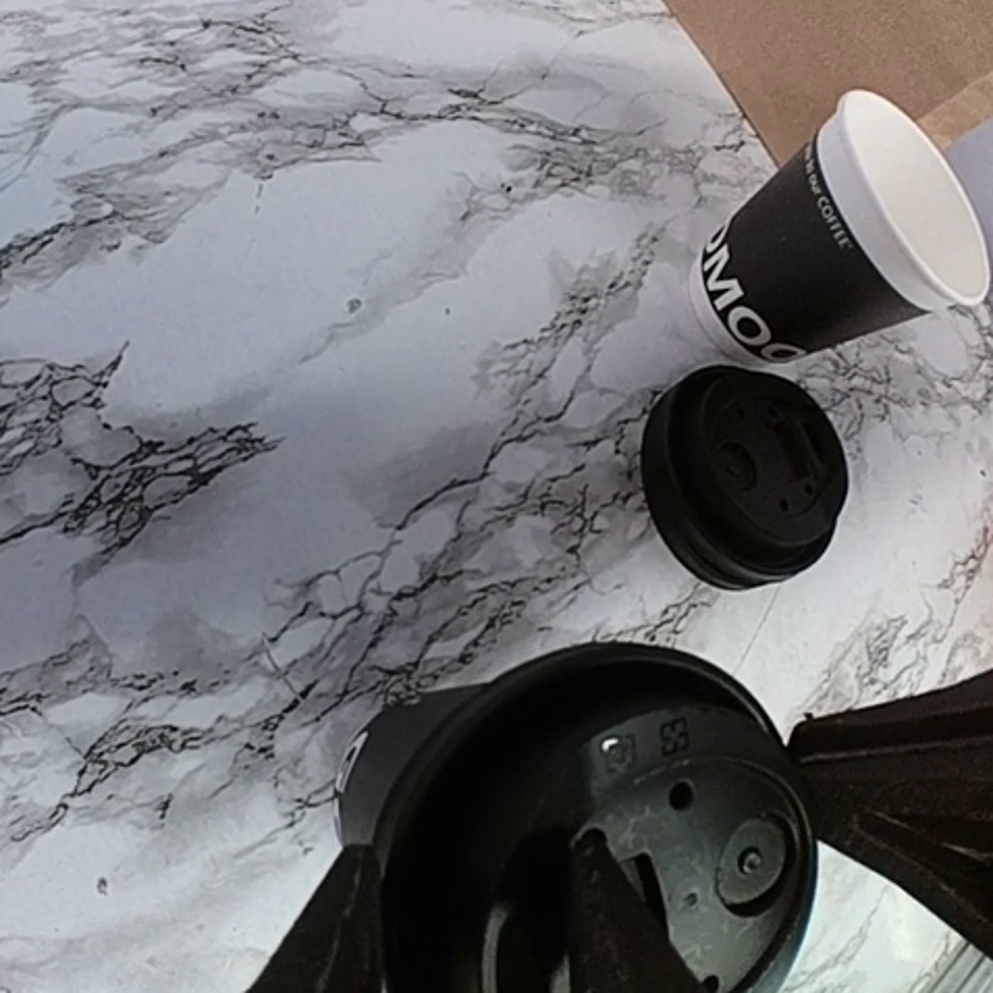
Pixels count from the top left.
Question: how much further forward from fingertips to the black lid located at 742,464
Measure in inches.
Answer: Something like 6.6in.

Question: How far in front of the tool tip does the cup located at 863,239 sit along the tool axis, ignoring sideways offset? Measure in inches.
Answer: Roughly 6.1in ahead of the tips.

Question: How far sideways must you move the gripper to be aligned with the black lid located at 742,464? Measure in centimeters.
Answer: 10.0cm right.

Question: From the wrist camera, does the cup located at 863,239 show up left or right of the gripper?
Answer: From what I can see, right.

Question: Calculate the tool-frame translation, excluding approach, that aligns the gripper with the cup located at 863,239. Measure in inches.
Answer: Move the gripper 5.1in right and 3.4in up.

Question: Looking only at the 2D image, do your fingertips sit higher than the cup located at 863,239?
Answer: No.

